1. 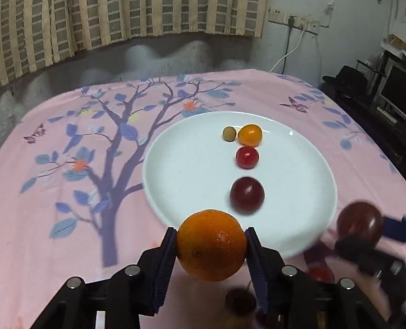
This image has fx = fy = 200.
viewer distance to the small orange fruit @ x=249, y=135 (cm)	30.1
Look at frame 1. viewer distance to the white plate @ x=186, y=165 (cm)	28.1
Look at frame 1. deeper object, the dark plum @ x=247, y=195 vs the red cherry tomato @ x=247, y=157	red cherry tomato
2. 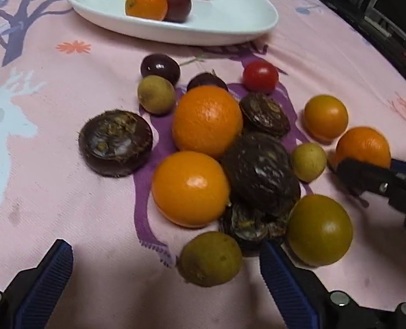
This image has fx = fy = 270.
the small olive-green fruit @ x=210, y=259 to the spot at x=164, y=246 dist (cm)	3.0
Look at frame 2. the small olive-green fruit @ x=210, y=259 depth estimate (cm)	11.2
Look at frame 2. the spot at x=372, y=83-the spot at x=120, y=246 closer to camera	spot at x=120, y=246
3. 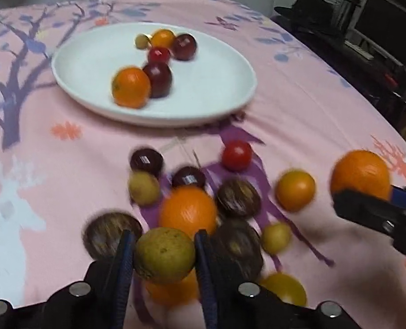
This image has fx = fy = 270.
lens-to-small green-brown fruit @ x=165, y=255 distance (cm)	10.4
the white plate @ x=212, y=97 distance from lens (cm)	33.1
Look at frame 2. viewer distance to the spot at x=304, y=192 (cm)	17.4
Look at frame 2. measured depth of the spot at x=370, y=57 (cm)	36.0
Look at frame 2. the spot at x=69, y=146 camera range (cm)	15.0
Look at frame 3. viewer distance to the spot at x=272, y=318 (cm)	6.7
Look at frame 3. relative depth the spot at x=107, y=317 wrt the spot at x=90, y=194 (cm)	-14.1
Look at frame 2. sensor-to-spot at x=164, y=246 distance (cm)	13.1
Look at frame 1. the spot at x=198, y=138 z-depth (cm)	31.7
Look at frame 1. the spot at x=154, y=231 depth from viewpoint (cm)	21.1
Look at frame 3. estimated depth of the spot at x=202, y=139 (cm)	28.2
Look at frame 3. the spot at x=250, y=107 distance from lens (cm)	32.8
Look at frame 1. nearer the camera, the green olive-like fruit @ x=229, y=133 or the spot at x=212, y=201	spot at x=212, y=201
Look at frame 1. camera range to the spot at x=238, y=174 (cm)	27.4
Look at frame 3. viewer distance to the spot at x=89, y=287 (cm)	7.3
